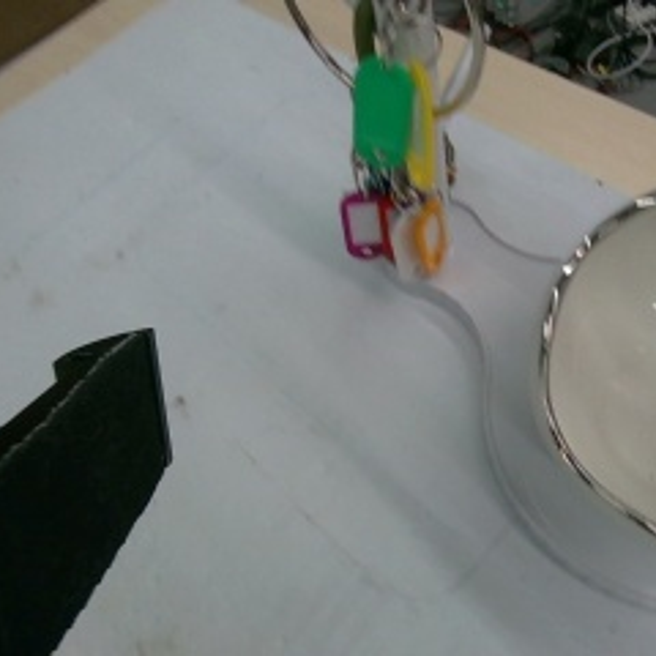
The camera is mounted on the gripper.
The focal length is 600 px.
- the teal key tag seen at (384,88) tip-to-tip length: 40 mm.
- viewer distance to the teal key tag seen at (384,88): 216 mm.
